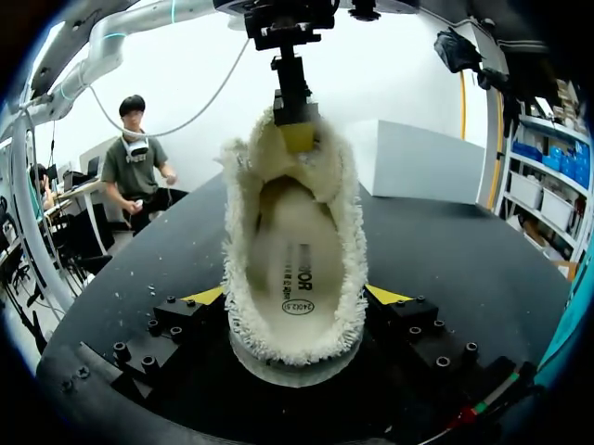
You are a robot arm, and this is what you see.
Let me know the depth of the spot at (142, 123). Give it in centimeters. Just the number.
122.8
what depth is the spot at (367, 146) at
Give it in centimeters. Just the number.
36.5
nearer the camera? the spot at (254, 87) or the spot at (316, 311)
spot at (316, 311)
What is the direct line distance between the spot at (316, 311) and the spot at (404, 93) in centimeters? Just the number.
182.1
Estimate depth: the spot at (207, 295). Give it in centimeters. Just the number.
9.1
